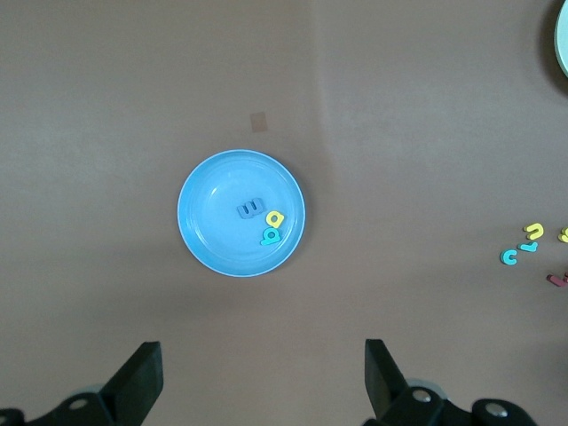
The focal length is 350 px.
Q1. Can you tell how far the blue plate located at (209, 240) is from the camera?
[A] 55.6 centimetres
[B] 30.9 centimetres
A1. [A] 55.6 centimetres

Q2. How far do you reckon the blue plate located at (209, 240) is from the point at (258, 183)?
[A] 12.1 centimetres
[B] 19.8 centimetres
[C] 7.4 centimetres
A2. [A] 12.1 centimetres

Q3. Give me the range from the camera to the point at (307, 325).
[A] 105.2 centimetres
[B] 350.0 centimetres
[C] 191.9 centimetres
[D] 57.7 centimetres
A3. [D] 57.7 centimetres

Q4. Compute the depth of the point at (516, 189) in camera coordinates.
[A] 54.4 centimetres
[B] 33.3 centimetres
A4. [A] 54.4 centimetres

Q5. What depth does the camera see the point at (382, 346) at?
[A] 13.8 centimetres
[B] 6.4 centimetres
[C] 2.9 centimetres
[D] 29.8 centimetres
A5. [A] 13.8 centimetres

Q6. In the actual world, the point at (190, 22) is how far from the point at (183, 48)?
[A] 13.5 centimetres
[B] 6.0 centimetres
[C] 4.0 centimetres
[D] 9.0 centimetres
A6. [C] 4.0 centimetres

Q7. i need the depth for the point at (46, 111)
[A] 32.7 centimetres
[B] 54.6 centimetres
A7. [B] 54.6 centimetres

